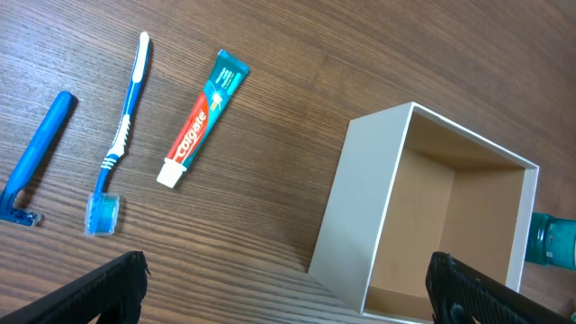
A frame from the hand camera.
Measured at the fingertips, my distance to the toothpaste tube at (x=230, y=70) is 24.3 cm.
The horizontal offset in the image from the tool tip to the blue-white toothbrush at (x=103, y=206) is 15.7 cm left.
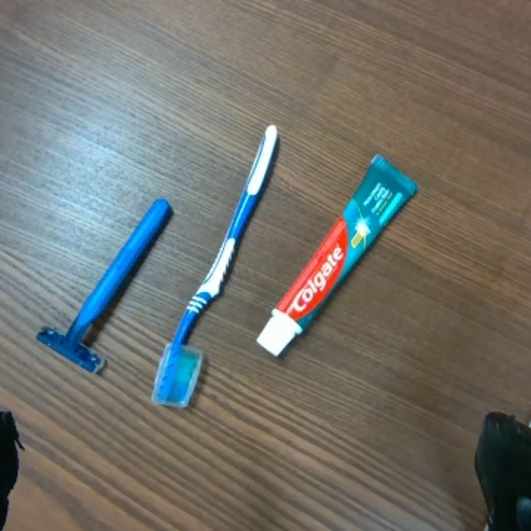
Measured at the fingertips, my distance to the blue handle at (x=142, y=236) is 21.5 cm.
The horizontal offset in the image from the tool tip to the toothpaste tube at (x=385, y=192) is 8.7 cm right.
